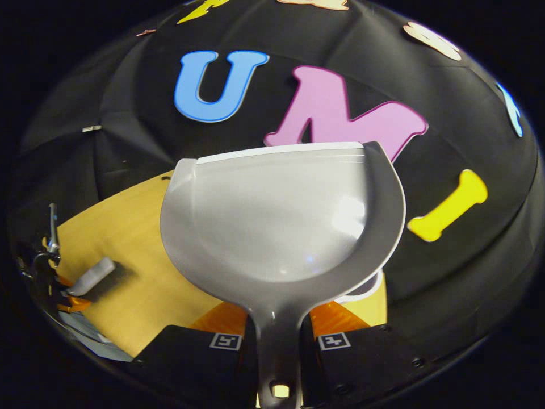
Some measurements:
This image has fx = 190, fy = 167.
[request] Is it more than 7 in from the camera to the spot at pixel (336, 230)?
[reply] no
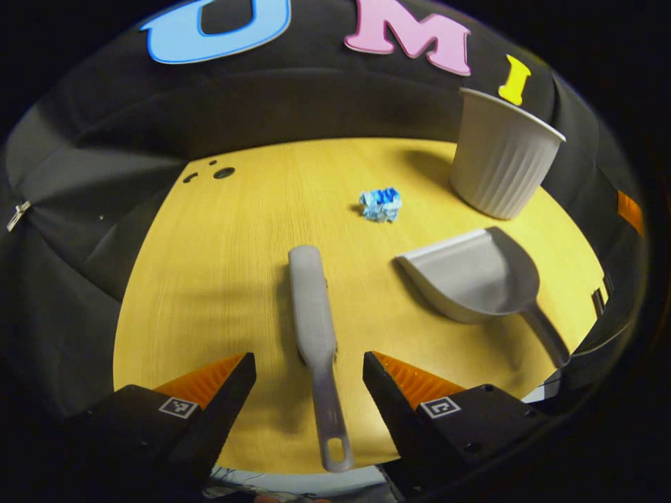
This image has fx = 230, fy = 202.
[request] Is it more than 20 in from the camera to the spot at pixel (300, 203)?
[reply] no
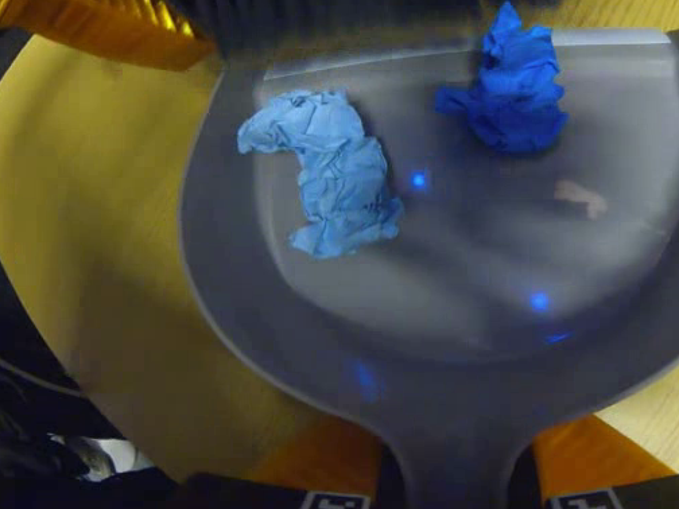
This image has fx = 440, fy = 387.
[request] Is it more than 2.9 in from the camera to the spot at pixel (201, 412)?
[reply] yes
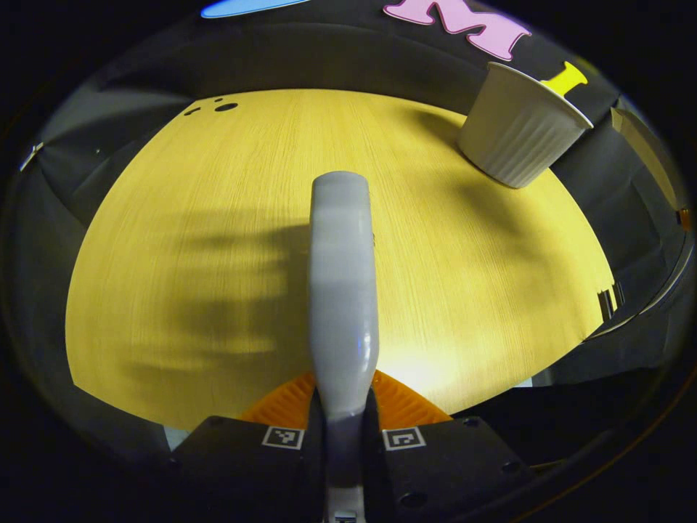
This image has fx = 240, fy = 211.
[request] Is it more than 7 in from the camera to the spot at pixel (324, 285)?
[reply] no
